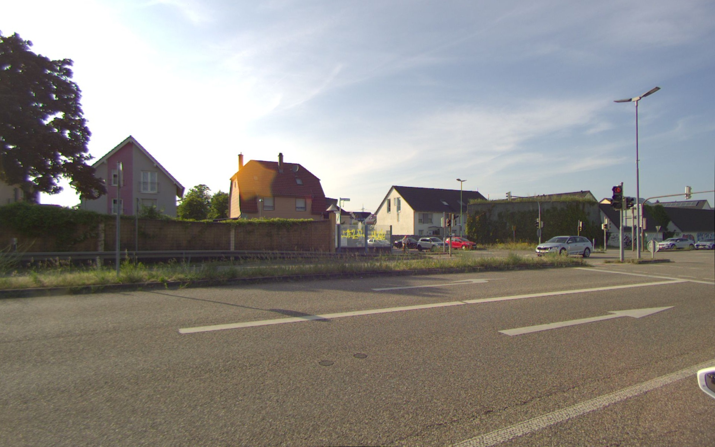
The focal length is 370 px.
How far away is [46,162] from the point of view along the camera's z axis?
837 inches

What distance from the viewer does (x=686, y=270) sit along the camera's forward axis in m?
13.5

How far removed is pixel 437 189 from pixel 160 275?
64734mm

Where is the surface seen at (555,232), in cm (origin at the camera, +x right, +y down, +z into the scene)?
(2727, 82, 5110)

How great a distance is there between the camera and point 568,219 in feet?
167

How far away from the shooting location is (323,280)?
948 centimetres

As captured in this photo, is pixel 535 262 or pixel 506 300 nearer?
pixel 506 300

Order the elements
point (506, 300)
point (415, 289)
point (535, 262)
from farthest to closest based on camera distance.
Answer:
1. point (535, 262)
2. point (415, 289)
3. point (506, 300)

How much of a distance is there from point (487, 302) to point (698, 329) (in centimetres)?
307

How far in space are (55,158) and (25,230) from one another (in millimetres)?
7567

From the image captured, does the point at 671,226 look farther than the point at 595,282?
Yes

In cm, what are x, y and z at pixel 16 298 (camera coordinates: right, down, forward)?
(-613, 123, 654)

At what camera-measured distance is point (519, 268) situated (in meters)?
13.1

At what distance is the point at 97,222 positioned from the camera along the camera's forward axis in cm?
1751

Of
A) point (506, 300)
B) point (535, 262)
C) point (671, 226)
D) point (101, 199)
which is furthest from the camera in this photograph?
point (671, 226)

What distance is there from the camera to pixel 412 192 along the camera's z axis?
214 feet

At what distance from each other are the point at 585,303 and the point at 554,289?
1.54 m

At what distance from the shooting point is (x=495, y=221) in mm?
54010

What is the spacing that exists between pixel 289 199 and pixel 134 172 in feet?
52.0

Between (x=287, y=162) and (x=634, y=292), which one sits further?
(x=287, y=162)

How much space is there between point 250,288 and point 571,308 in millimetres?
6480

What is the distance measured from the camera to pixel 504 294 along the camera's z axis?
7.98 m

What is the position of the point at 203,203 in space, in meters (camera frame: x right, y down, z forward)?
(-33.74, -4.59, 78.71)
